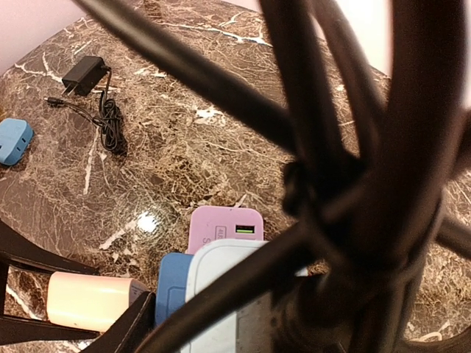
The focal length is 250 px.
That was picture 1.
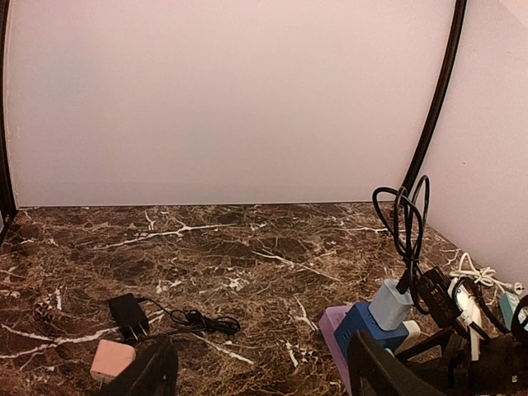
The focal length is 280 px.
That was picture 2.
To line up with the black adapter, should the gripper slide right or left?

left

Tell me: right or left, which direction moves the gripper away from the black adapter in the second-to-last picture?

right

